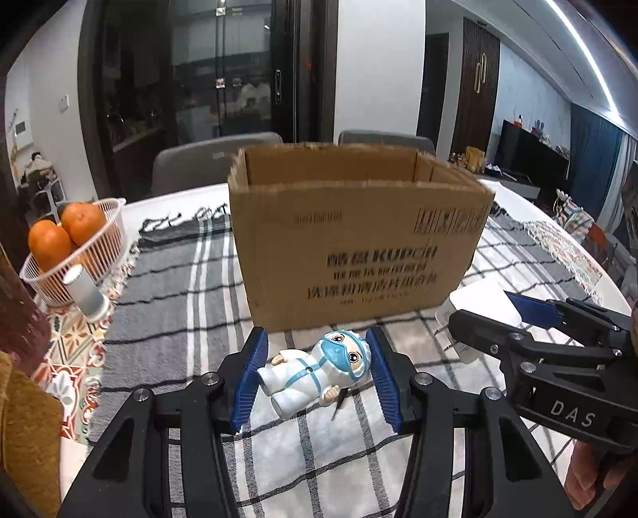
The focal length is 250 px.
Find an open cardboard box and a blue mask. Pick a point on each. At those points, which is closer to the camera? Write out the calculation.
Open cardboard box: pixel (355, 243), depth ~ 18.5 cm
Blue mask: pixel (339, 356), depth ~ 9.6 cm
Depths: 9.6 < 18.5
Closer to the camera: blue mask
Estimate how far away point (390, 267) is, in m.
0.209
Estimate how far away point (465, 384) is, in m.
0.195
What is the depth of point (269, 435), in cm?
16.5
